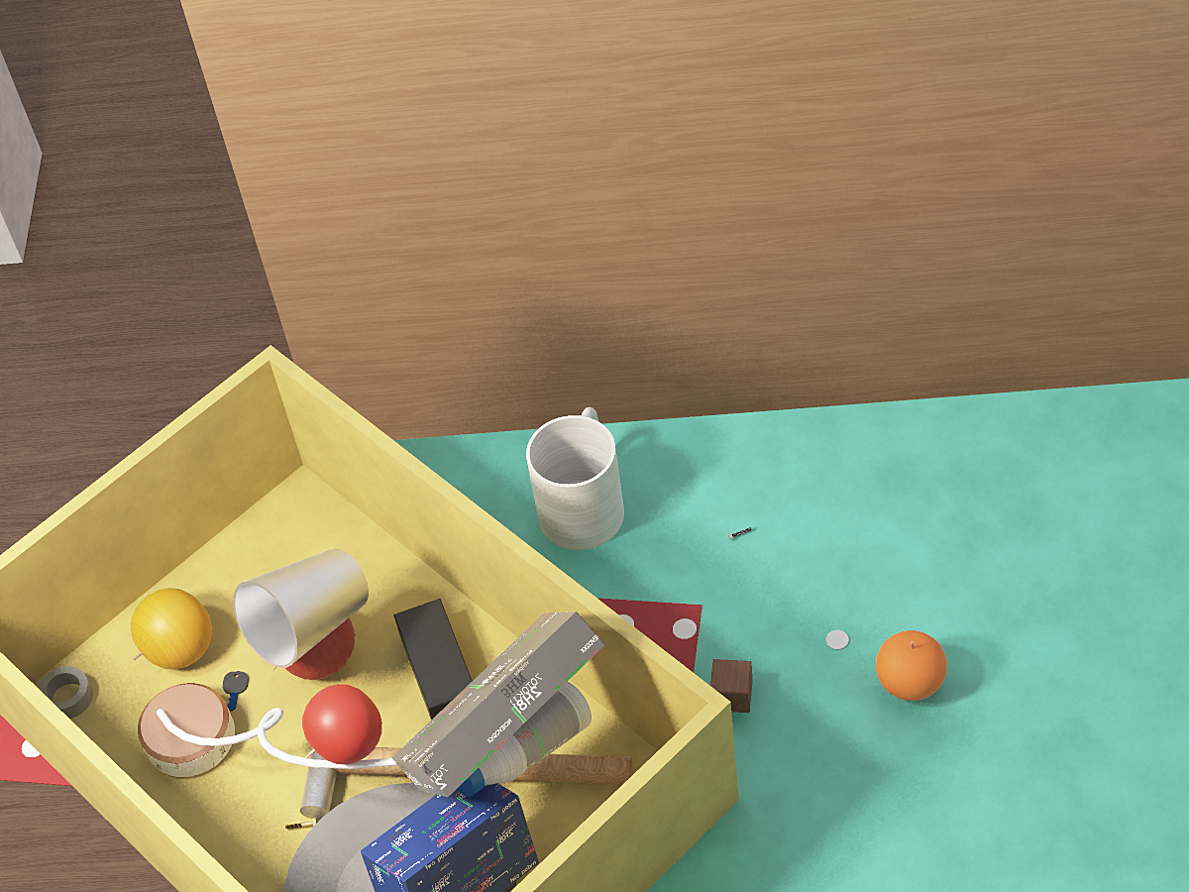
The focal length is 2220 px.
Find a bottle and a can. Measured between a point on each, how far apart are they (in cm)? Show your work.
Bottle: at (533, 739), depth ~ 190.8 cm
Can: at (192, 719), depth ~ 204.5 cm
Difference in the image plane ~ 31.8 cm
Depth difference = 204.5 - 190.8 = 13.7 cm
Total distance = sqrt(difference in the image plane**2 + depth difference**2) = sqrt(31.8**2 + 13.7**2) = 34.6 cm
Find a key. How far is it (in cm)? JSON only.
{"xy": [235, 686], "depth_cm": 210.1}
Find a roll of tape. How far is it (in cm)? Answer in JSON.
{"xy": [65, 678], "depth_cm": 211.5}
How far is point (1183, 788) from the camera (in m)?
1.953
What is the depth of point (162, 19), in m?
3.701
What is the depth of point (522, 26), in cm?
228.2
